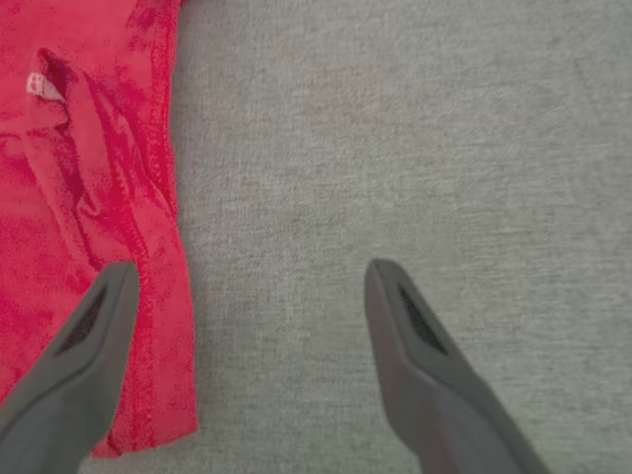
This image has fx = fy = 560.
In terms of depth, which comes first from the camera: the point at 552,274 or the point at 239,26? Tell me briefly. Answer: It's the point at 552,274.
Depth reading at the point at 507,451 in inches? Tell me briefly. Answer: Depth: 2.8 in.
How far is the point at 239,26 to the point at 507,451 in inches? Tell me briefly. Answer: Best guess: 7.8 in.
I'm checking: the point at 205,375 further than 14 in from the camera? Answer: No
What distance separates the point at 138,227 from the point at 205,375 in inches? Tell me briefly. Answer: About 1.9 in.
